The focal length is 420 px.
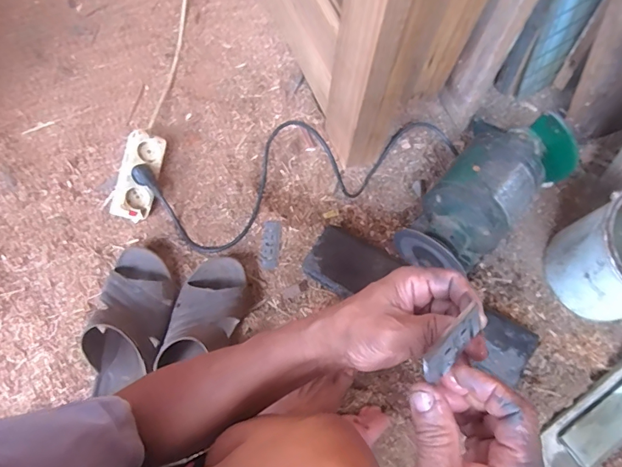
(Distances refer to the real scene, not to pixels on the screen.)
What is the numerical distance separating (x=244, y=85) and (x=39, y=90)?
0.430 metres

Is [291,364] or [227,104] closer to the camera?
[291,364]

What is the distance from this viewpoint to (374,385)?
2.158ft

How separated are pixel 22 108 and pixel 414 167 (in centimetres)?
79.8

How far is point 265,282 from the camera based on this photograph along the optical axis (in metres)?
0.738

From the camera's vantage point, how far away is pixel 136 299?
0.719 metres

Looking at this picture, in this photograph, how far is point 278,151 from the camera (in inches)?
32.33

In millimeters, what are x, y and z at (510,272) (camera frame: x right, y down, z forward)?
(346, 67, 705)

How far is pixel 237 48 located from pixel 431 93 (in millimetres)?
432

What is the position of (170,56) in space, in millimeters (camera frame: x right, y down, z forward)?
(-295, -374, 923)

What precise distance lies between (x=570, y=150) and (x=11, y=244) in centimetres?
94.2

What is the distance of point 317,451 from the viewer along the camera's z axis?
266 millimetres

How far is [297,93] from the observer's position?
847 millimetres

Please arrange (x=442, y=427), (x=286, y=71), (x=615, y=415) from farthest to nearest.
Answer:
(x=286, y=71), (x=615, y=415), (x=442, y=427)

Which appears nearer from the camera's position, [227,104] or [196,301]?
[196,301]

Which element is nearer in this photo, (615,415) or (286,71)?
(615,415)

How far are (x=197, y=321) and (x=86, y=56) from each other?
671mm

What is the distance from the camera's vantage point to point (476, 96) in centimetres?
73.5

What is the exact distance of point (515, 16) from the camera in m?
0.619

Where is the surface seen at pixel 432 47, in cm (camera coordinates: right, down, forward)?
(20.5, -31.2, 69.4)

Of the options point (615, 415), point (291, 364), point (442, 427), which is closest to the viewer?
point (442, 427)

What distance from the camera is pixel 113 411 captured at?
14.91 inches

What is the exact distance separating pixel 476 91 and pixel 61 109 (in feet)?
2.678
